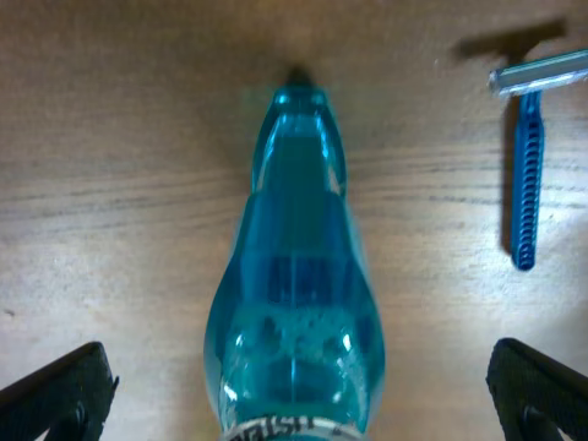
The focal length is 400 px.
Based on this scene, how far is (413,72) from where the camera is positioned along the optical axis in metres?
0.173

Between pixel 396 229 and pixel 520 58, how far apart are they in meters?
0.098

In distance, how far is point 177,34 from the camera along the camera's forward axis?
167 mm

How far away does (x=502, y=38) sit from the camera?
16.4 centimetres

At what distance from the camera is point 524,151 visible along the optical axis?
181 millimetres

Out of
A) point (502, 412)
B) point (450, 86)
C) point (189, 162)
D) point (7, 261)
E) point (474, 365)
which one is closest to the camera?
point (502, 412)

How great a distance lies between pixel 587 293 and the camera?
9.22 inches

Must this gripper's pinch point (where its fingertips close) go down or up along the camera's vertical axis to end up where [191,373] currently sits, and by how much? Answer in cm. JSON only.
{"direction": "down", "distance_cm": 7.2}

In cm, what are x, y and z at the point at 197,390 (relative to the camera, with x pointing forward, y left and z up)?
(28.8, 6.9, -12.2)

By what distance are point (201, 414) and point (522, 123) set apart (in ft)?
0.945

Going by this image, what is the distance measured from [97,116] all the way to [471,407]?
31.2 centimetres

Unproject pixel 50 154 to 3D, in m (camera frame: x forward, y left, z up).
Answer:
(0.196, 0.119, 0.032)

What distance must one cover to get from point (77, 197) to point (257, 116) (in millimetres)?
105

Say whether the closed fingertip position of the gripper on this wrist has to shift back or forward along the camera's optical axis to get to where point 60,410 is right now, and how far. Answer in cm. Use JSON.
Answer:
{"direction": "back", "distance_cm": 1.8}

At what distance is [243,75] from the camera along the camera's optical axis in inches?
6.88

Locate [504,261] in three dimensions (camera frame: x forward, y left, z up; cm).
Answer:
(22.3, -12.0, -2.3)

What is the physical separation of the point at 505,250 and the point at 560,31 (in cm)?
11.2

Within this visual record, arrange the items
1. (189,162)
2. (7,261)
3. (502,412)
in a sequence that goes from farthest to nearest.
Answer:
(7,261)
(189,162)
(502,412)

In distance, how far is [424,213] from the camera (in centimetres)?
20.8

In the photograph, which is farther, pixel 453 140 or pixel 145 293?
pixel 145 293

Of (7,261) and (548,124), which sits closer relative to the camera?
(548,124)

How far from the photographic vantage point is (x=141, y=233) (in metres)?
0.219

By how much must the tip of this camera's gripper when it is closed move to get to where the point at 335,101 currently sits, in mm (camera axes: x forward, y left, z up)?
(84, -17, 88)

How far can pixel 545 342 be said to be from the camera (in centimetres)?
25.6

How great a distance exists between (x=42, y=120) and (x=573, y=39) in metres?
0.239

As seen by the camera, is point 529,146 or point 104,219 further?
point 104,219

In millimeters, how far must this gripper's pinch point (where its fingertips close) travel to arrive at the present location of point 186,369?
208
